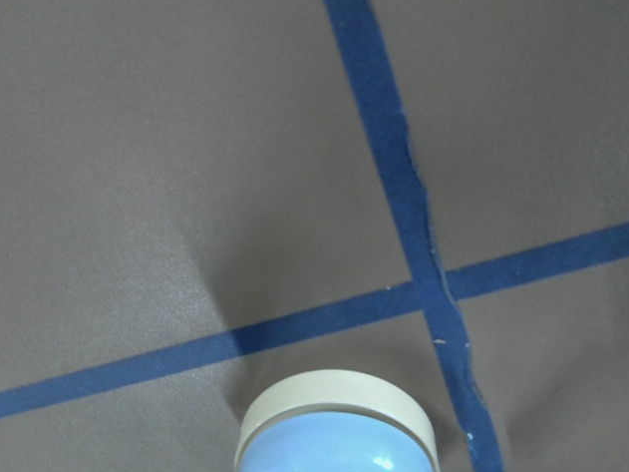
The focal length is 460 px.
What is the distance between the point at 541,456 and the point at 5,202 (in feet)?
0.626

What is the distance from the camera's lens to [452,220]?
5.12 inches

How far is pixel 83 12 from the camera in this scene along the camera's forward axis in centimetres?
11.2

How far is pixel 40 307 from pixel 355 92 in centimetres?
12.1

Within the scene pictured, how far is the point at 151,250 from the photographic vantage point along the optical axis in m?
0.141

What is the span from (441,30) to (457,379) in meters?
0.104

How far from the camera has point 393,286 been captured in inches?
5.43

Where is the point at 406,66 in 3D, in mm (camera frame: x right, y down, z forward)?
(22, -41, 113)

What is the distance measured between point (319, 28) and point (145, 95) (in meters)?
0.048

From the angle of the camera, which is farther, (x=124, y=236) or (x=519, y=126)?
(x=124, y=236)

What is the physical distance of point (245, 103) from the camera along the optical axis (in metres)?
0.120

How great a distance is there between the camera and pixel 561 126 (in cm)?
11.7

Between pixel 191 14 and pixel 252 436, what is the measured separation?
0.376 feet

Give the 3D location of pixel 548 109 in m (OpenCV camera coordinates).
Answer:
(0.059, -0.032, 0.116)

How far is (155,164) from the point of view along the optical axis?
5.10 inches

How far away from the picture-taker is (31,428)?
0.561ft

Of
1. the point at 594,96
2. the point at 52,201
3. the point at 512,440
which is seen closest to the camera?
the point at 594,96

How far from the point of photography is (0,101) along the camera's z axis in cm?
12.2

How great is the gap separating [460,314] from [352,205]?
1.86 inches

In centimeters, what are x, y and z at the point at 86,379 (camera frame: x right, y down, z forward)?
(-7.9, 5.0, 16.0)

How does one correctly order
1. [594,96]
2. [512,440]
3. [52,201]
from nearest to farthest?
[594,96], [52,201], [512,440]

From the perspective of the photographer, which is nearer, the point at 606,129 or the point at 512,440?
the point at 606,129

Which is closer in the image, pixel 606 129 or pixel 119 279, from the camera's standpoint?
pixel 606 129
